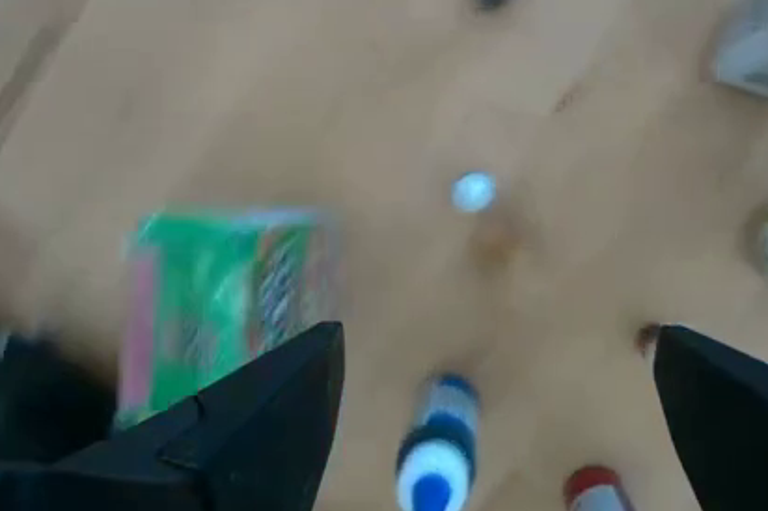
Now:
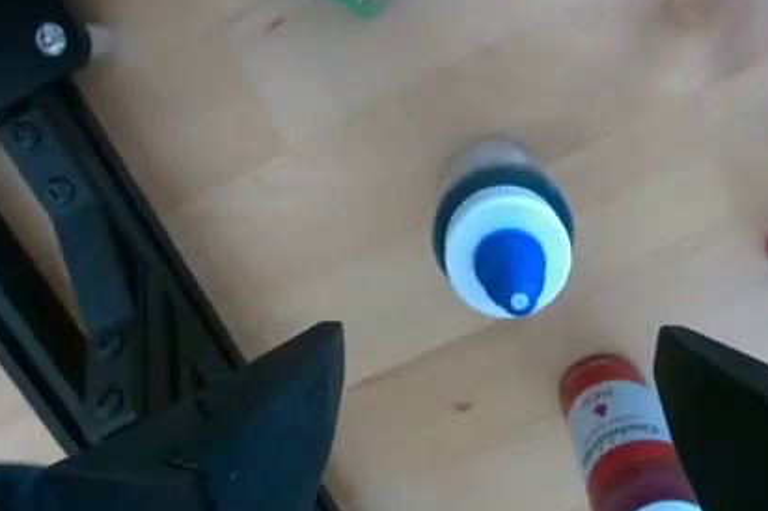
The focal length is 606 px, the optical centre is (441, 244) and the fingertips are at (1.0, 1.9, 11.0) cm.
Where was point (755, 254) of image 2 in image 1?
[634, 353]
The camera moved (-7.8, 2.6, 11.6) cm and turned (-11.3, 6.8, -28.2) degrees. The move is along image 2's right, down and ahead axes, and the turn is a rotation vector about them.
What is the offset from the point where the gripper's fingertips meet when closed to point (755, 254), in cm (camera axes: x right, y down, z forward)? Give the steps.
Match in image 1: (634, 353)
Lens distortion: small
Corrected for the turn = (634, 353) rotated by (11.3, -6.8, 28.2) degrees = (514, 293)
Disparity in x = 514 − 755 = -241 px
Pixels from centre = 514 − 441 = 73 px
Depth = (focal length × move right − pixels from centre × move ahead) / disparity = (606 × (-7.8) − 73 × 11.6) / (-241) = (-4726.8 − 846.8) / (-241) = -5573.6 / (-241) = 23.1 cm
Right of the camera = (x − centre x) × depth / focal length = (755 − 441) × 23.1 / 606 = 12.0 cm
Down from the camera = (y − centre y) × depth / focal length = (254 − 244) × 23.1 / 606 = 0.4 cm
From the fingertips = (right, down, depth) − fingertips = (12.0, 0.4, 23.1) − (1.0, 1.9, 11.0) = (11.0, -1.5, 12.1) cm
Between the fingers? no
